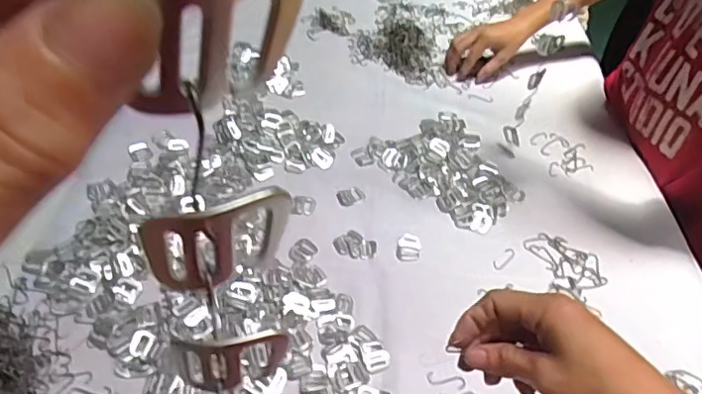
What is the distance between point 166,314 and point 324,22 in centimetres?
65.1

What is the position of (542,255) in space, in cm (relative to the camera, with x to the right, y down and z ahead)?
(23.4, 7.2, 69.3)

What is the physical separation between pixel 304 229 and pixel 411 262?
0.445ft

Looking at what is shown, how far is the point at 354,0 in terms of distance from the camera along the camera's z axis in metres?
1.128

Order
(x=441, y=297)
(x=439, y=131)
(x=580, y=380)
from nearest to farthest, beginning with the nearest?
(x=580, y=380) < (x=441, y=297) < (x=439, y=131)

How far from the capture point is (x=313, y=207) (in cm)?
72.1

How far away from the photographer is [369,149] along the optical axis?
0.797m

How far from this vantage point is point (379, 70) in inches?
37.43

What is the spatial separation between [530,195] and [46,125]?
29.35 inches

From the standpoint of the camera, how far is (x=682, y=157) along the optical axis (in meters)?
0.757

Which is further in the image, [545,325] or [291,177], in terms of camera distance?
[291,177]

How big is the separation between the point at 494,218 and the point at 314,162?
248 mm

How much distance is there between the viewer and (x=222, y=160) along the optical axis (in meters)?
0.760

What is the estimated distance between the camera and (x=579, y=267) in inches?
26.86

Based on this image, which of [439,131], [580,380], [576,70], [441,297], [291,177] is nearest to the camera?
[580,380]

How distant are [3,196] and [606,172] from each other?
33.15 inches

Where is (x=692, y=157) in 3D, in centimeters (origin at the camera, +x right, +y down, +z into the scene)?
(44.7, -5.1, 74.4)

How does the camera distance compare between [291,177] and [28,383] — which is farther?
[291,177]

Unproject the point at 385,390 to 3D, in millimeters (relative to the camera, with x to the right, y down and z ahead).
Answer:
(33, 188, 553)

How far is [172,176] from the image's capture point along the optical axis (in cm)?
73.7

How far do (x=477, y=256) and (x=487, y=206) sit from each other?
0.080 metres

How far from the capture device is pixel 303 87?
899mm
